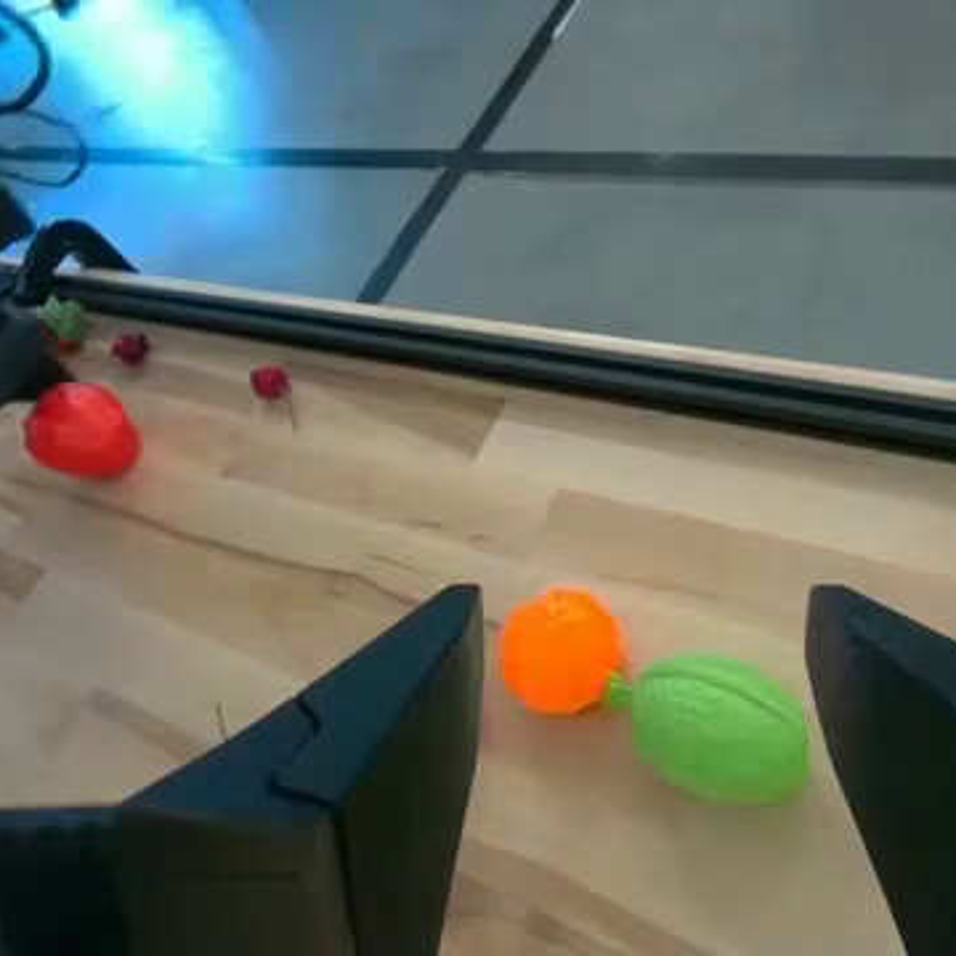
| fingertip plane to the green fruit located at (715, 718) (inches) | 6.3 |
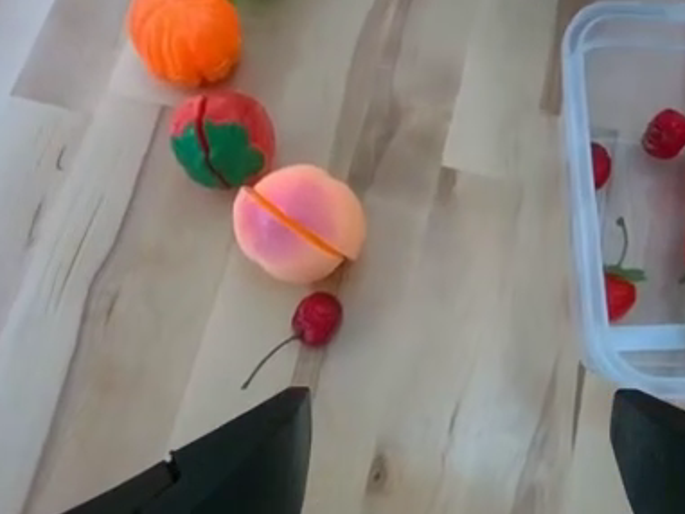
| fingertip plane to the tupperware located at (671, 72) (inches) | 9.9 |
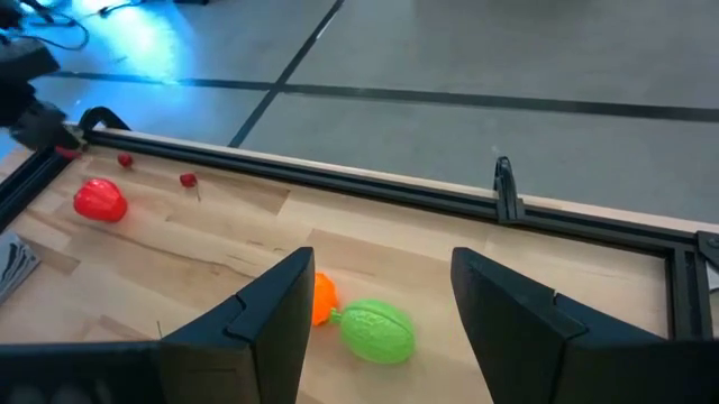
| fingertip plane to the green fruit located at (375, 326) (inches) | 6.1 |
